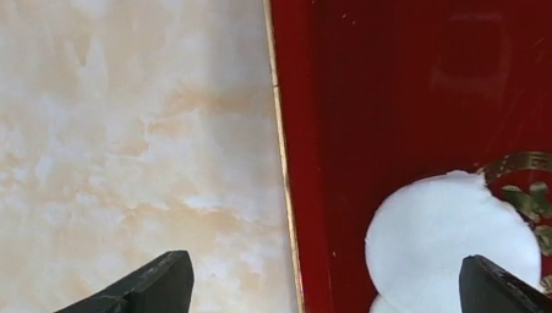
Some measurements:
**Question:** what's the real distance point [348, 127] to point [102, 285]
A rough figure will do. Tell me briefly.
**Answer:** Straight line: 143 mm.

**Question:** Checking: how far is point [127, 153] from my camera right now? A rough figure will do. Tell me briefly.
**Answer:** Depth: 236 mm.

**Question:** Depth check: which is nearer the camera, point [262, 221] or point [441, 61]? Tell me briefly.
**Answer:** I'd say point [441, 61].

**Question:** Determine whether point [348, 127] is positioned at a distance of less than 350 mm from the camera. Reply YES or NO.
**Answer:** YES.

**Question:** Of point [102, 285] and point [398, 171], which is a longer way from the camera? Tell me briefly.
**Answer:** Point [102, 285] is deeper.

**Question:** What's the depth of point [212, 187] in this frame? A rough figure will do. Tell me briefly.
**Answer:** About 227 mm from the camera.

